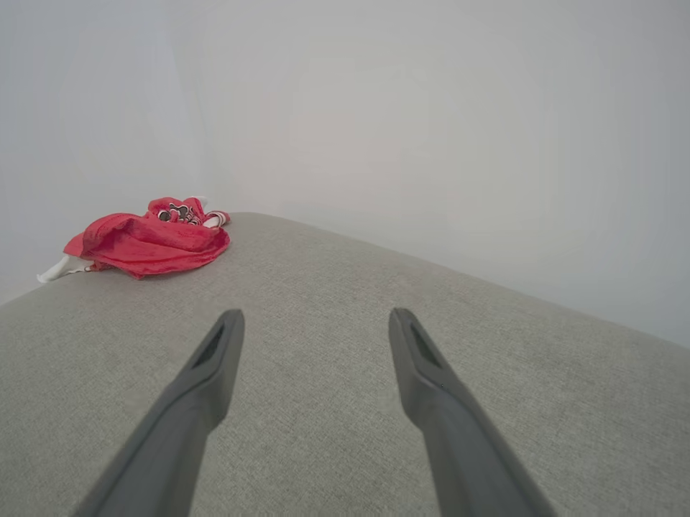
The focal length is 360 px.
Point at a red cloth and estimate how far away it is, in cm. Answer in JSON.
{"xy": [160, 243], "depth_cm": 42.0}
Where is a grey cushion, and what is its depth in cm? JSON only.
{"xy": [629, 418], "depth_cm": 23.3}
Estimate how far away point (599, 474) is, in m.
0.202
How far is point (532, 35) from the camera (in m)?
0.401
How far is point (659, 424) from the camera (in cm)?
22.8
